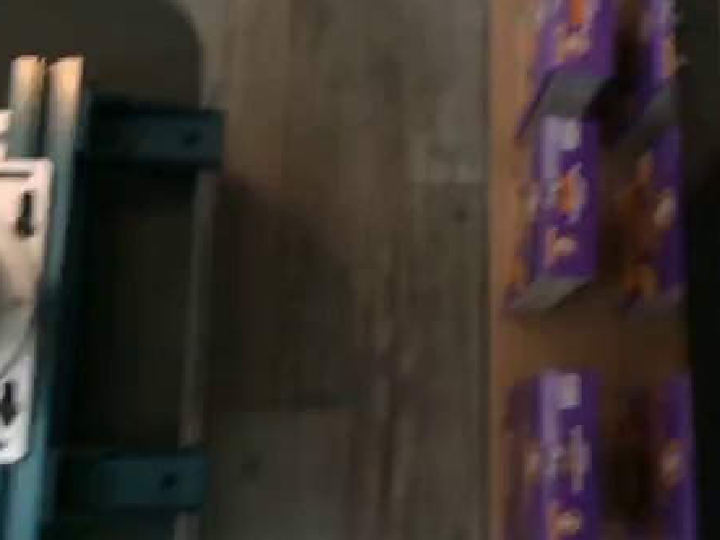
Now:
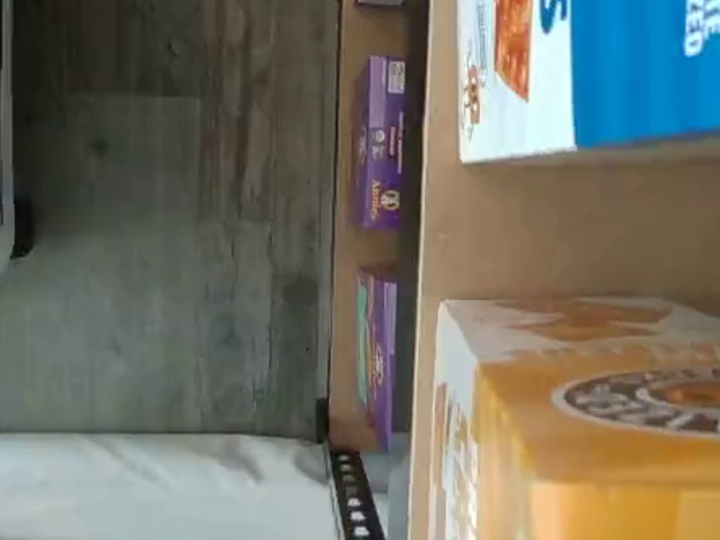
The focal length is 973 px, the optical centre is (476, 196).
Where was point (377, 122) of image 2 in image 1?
[550, 438]
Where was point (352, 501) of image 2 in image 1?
out of view
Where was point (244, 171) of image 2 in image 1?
[391, 484]
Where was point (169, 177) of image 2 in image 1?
[318, 494]
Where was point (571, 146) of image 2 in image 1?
out of view
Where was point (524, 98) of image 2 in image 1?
out of view
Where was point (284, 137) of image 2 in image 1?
[431, 446]
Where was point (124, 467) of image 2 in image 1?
out of view
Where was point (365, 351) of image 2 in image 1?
out of view
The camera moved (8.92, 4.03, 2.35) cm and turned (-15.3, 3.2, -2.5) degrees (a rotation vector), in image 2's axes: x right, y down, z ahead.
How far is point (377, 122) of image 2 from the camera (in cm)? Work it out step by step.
In image 1: (550, 438)
Lens distortion: small
Without the rotation = (550, 438) rotated by (15.3, -3.2, 2.5) degrees = (489, 175)
Shift in x = 489 − 377 = 112 px
Pixels from centre = 489 − 476 = 13 px
Depth = (focal length × move right − pixels from centre × move ahead) ÷ shift = (973 × 8.92 − 13 × 2.35) ÷ 112 = (8679.16 − 30.55) ÷ 112 = 8648.61 ÷ 112 = 77.2 cm
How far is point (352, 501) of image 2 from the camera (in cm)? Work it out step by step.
In image 1: out of view, so can't triangulate
Depth ≈ 78.9 cm
